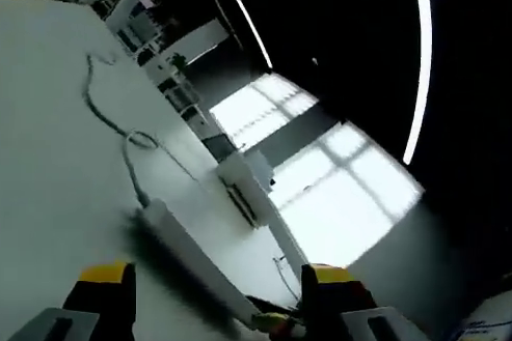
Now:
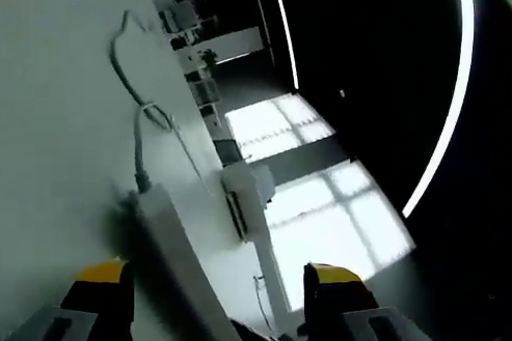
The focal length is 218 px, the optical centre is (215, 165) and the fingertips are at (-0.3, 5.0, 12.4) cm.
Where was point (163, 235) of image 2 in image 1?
[171, 239]
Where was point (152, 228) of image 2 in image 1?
[161, 235]
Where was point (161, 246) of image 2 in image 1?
[172, 247]
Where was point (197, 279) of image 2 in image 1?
[210, 270]
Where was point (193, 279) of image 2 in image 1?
[206, 271]
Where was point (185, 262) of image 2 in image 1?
[196, 258]
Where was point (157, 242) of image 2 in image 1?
[168, 244]
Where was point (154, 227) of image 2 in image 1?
[162, 234]
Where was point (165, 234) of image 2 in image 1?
[172, 238]
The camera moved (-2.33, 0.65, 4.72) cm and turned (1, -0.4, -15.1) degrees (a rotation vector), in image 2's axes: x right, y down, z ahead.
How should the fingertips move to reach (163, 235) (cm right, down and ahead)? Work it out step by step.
Same point in image 1: (171, 239)
Lens distortion: too large to triangulate
Estimated depth ≈ 15.8 cm
Right of the camera ≈ -4.0 cm
Down from the camera ≈ 5.4 cm
Offset = (right, down, depth) - fingertips = (-4.0, 5.4, 15.8) - (-0.3, 5.0, 12.4) = (-3.7, 0.4, 3.4) cm
Between the fingers? no
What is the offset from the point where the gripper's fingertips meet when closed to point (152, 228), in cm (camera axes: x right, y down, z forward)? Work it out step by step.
Same point in image 1: (161, 235)
Lens distortion: small
Corrected for the turn = (161, 235) rotated by (-1, 0.4, 15.1) degrees = (145, 223)
Shift in x = 145 - 152 = -7 px, too small to triangulate
Estimated depth ≈ 15.6 cm
Right of the camera ≈ -4.8 cm
Down from the camera ≈ 4.8 cm
Offset = (right, down, depth) - fingertips = (-4.8, 4.8, 15.6) - (-0.3, 5.0, 12.4) = (-4.5, -0.2, 3.2) cm
Between the fingers? no
